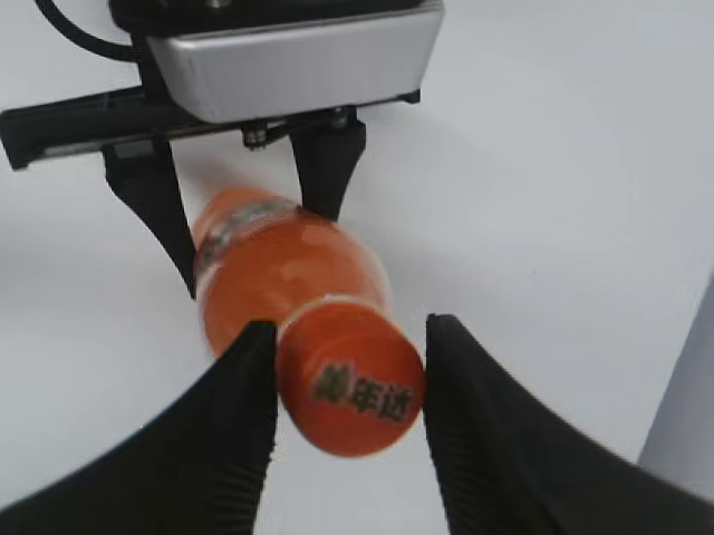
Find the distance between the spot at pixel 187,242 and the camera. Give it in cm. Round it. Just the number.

23

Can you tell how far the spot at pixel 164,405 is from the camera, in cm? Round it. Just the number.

35

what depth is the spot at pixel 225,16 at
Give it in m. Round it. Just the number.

0.13

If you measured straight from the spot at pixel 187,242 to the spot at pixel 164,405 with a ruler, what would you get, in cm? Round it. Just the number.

16

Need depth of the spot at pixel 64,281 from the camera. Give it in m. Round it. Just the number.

0.32

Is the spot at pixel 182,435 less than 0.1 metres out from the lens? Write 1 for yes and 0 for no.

1

